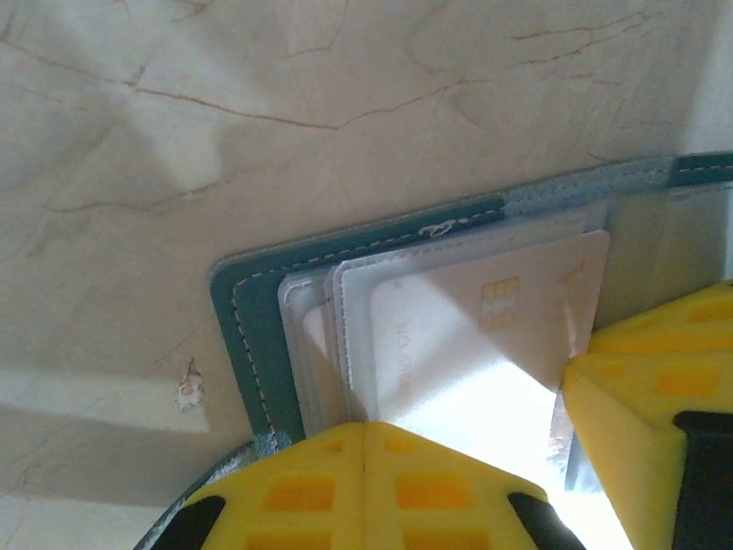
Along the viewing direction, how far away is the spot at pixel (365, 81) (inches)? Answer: ~2.9 in
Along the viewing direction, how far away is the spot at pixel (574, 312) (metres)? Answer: ~0.099 m
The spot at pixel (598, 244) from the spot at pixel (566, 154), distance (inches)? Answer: ~0.8 in
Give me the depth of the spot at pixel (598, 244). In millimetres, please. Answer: ~96 mm
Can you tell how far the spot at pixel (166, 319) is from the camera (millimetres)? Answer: ~77 mm
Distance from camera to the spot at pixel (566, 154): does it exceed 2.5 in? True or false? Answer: true
